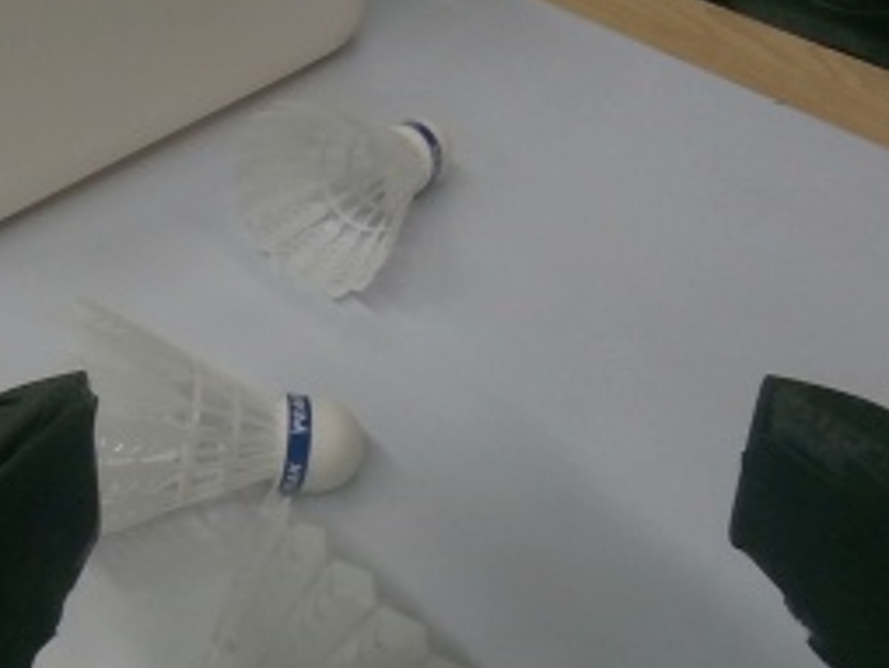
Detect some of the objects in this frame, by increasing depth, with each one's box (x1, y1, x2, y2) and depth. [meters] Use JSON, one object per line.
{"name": "white shuttlecock", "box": [80, 304, 364, 535], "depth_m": 0.179}
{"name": "white shuttlecock", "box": [238, 101, 448, 297], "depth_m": 0.277}

